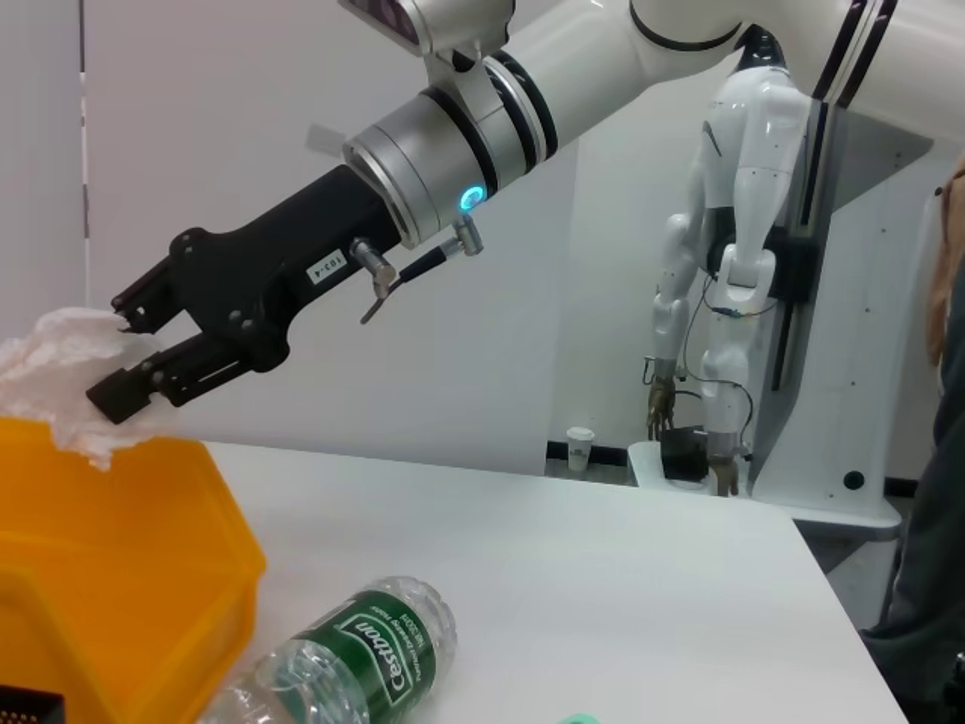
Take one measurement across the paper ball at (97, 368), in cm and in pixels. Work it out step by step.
Physical size ≈ 6.3 cm
Opposite edges: (56, 444), (124, 321)
Size in the image = √((124 - 56)² + (444 - 321)²) = 141 px
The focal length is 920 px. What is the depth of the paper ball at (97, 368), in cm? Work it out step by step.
Distance = focal length · physical size / size in the image = 920 · 6.3 / 141 = 41.1 cm
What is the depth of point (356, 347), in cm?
77.6
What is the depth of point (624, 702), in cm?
47.8
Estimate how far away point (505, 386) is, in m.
0.778
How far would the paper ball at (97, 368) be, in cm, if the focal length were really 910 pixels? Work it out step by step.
Distance = focal length · physical size / size in the image = 910 · 6.3 / 141 = 40.7 cm
